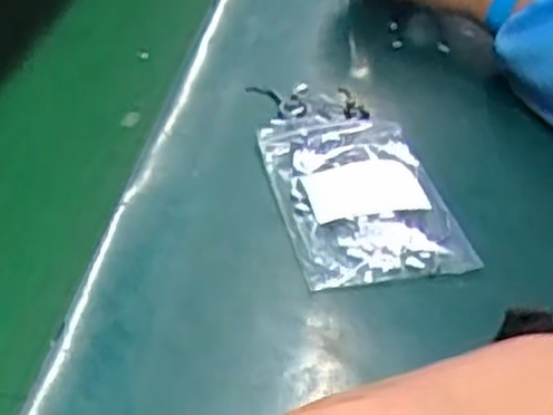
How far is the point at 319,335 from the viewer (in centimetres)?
42.6

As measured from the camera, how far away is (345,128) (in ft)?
1.829

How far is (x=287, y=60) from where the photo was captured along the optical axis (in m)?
0.647

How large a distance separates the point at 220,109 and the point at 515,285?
230 millimetres

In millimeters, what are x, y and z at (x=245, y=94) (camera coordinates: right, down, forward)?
(-22, -81, 605)

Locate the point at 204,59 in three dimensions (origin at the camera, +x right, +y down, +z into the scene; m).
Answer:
(-0.051, -0.104, 0.598)

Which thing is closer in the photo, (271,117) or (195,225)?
(195,225)

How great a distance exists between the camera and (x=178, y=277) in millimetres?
446

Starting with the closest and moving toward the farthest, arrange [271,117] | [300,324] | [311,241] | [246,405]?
1. [246,405]
2. [300,324]
3. [311,241]
4. [271,117]

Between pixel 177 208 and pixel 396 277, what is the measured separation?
13.1 centimetres

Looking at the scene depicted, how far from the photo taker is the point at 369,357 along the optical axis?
42.6 centimetres

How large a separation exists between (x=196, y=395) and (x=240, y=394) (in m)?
0.020

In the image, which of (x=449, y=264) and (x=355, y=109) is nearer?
(x=449, y=264)

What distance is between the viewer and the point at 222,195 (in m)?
0.508

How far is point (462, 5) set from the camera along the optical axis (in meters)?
0.686

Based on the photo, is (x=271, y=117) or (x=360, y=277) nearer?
(x=360, y=277)

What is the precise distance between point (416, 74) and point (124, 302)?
0.327 meters

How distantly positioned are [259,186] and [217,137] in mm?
60

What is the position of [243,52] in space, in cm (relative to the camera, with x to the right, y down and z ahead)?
(-2.4, -11.4, 62.5)

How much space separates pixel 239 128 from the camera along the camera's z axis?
57.2 centimetres

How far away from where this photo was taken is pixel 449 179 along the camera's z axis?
1.734ft

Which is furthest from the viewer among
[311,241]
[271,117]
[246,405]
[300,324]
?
[271,117]

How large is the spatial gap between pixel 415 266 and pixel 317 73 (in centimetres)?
22.1
